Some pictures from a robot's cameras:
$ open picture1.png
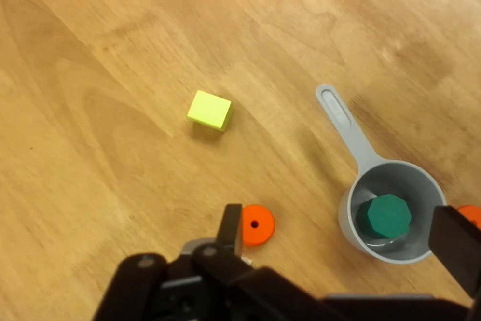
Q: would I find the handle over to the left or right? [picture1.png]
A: right
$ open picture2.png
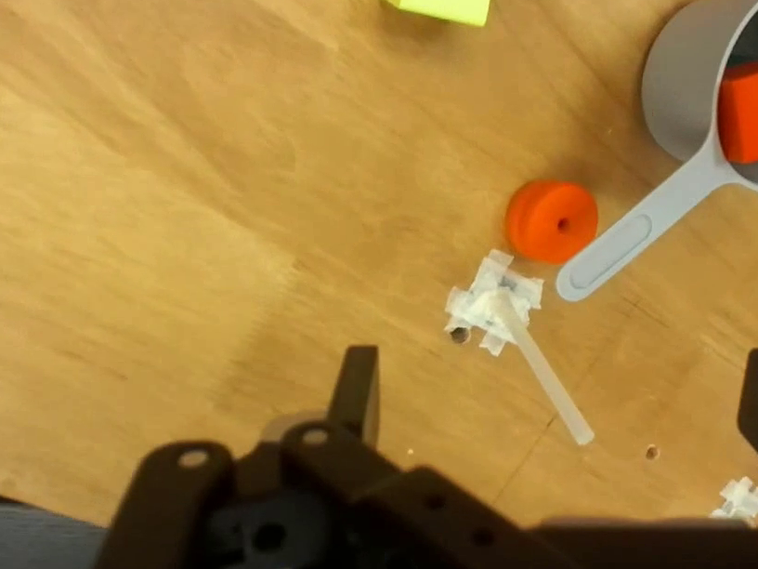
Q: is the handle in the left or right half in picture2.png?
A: right
